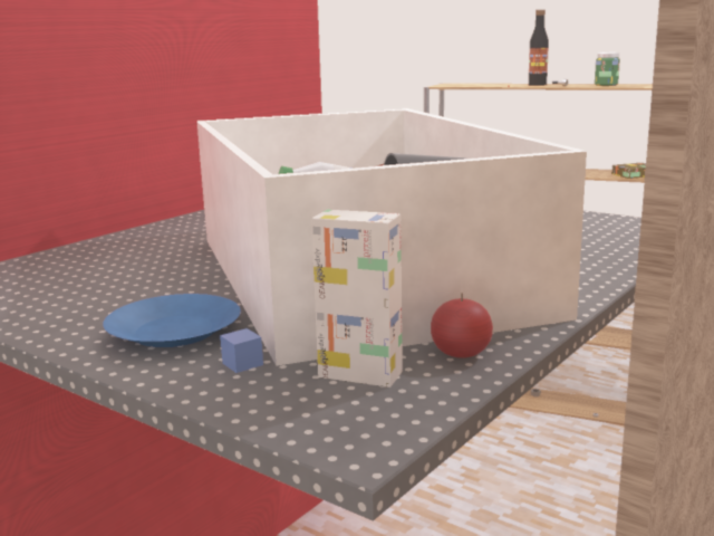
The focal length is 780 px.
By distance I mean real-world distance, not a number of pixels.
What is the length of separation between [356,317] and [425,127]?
0.654 metres

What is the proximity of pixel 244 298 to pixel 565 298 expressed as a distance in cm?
43.0

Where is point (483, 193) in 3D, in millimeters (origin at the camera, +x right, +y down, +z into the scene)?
(150, -88, 929)

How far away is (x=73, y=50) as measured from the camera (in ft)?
4.611

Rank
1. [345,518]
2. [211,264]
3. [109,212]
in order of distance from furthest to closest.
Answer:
[345,518] > [109,212] > [211,264]

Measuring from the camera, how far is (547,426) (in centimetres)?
263.6

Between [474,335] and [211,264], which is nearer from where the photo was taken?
[474,335]

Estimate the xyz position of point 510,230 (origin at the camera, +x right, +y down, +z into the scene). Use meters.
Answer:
(0.187, -0.046, 0.954)

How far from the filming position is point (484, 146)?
1189 mm

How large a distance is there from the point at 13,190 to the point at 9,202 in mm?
23

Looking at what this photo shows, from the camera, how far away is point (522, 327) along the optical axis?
0.999 m

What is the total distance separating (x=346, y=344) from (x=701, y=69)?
1.647ft

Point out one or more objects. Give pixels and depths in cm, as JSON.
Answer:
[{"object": "block", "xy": [241, 350], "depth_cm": 88.7}, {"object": "box", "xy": [358, 296], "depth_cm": 82.6}, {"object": "plate", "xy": [172, 319], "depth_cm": 104.9}]

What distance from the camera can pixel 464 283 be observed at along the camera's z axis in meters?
0.955

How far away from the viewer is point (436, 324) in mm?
896

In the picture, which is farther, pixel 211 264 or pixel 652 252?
pixel 211 264

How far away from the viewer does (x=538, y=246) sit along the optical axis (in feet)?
3.191

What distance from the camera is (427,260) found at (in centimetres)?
93.1
